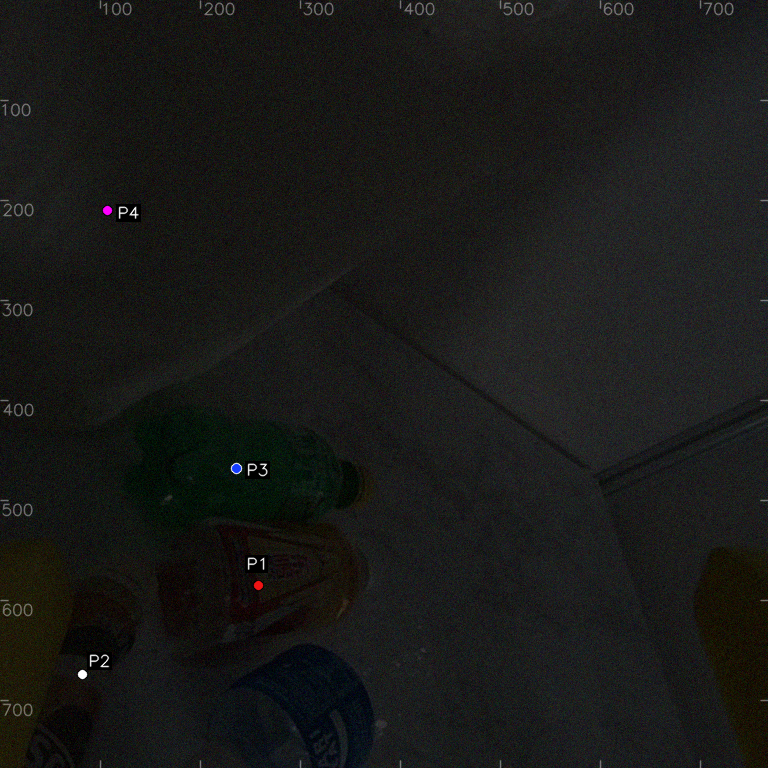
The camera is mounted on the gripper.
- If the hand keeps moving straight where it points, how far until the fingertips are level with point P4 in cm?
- Approximately 12.9 centimeters.
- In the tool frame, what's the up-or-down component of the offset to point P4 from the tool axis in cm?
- 2.2 centimeters up in the tool frame.
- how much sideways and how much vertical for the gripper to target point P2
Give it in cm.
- Translate 10.8 centimeters to the left and 12.9 centimeters down.
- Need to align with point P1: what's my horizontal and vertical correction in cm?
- Correction is 5.7 centimeters to the left and 15.0 centimeters down.
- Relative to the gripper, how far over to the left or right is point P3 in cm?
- Roughly 7.4 centimeters to the left for point P3.
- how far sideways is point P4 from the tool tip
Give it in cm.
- About 8.8 centimeters to the left, I think.
